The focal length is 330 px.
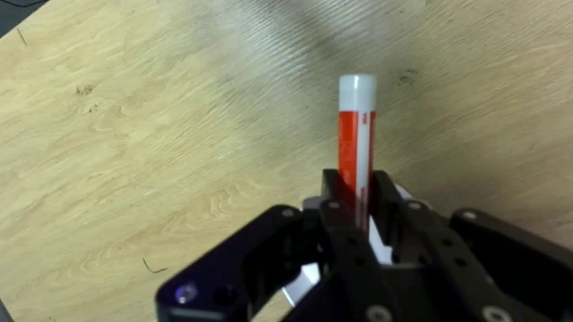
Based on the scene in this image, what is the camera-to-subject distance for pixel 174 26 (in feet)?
1.274

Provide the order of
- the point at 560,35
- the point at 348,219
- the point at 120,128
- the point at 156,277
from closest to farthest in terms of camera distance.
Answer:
the point at 348,219
the point at 560,35
the point at 120,128
the point at 156,277

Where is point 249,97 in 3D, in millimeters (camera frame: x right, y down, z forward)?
(-47, -76, 388)

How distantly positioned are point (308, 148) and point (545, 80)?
24.9cm

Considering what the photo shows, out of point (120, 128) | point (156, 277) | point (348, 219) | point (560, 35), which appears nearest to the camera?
point (348, 219)

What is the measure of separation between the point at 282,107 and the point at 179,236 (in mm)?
226

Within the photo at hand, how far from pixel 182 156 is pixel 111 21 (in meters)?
0.185

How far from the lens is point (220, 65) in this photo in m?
0.387

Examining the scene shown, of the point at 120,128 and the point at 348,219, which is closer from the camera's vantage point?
the point at 348,219

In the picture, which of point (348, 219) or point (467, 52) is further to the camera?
point (467, 52)

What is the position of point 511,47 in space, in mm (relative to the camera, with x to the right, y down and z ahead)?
(222, -114, 328)

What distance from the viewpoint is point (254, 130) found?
39.5cm

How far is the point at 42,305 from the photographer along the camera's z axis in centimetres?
51.9

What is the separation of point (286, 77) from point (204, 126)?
0.389 ft

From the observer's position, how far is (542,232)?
0.359 metres

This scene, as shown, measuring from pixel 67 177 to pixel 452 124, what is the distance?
0.501 metres

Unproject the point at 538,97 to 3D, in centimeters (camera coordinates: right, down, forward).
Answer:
(25.2, -6.5, 33.3)

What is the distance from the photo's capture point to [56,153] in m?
0.455

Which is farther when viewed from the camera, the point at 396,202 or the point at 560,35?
the point at 560,35

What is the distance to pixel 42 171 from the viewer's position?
18.35 inches

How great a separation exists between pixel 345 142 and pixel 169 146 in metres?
0.319

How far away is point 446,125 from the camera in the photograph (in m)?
0.354

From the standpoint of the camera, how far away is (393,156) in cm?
37.1
